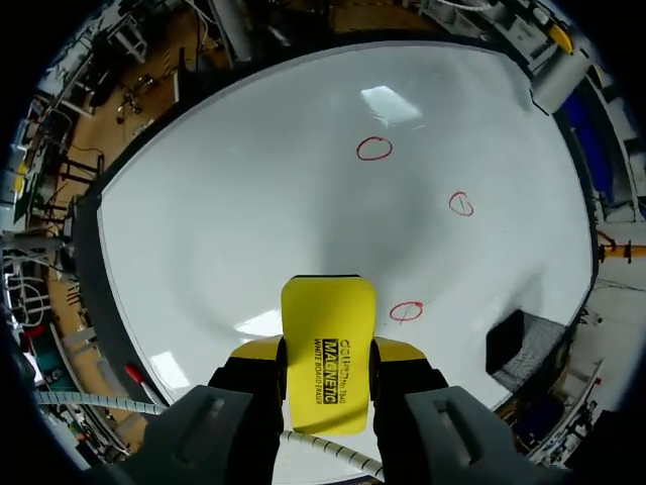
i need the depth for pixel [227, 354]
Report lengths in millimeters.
184 mm
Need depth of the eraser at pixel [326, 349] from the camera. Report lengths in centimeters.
9.3 cm
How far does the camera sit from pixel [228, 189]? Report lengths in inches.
7.2 in
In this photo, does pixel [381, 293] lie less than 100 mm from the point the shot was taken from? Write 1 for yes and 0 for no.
0
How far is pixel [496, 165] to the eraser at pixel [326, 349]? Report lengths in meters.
0.273 m
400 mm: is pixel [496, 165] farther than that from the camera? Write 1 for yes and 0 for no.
0
